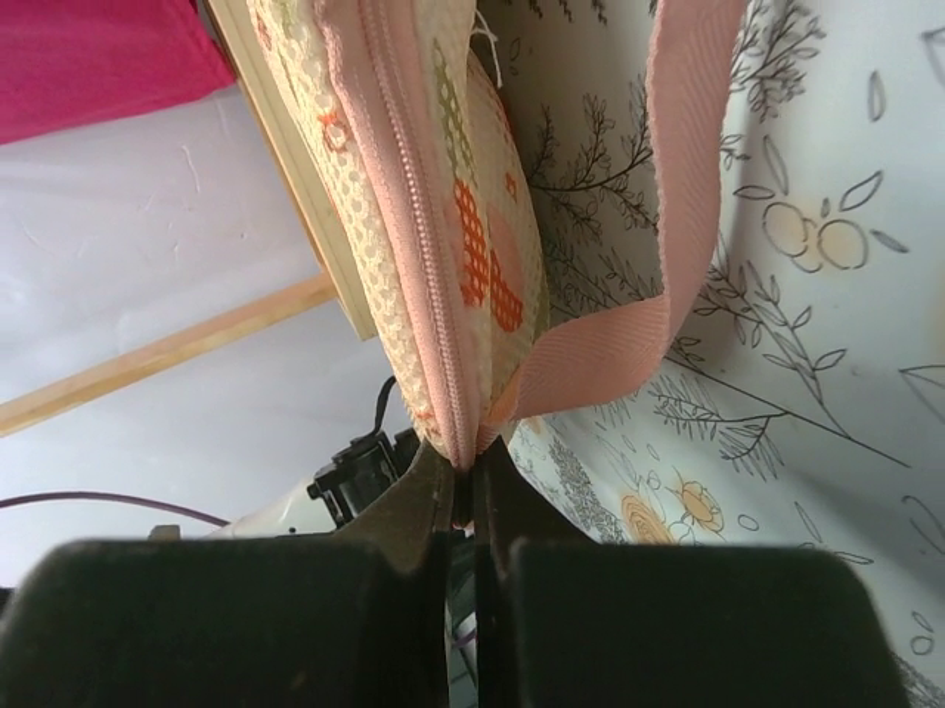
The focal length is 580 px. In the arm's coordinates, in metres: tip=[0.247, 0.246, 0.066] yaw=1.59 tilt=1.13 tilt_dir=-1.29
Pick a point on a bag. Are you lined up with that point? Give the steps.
Bag: pixel (394, 106)
Where the gripper would land if it went straight down: (643, 353)
Error right in the image ≈ -0.024 m
Error up in the image ≈ 0.082 m
Image right, in the arm's axes = (cos(yaw), sin(yaw)) = (cos(1.59), sin(1.59)) = (-0.019, 1.000)
Image up, in the arm's axes = (-sin(yaw), cos(yaw)) = (-1.000, -0.019)
Move = error right × image right + error up × image up = -0.024 × (-0.019, 1.000) + 0.082 × (-1.000, -0.019) = (-0.082, -0.026) m
Target = tip + move = (0.247, 0.246) + (-0.082, -0.026) = (0.165, 0.220) m
Length of the move = √((-0.082)² + (-0.026)²) = 0.086 m
Lined up (within 0.02 m)? 0.086 ≥ 0.02, so no
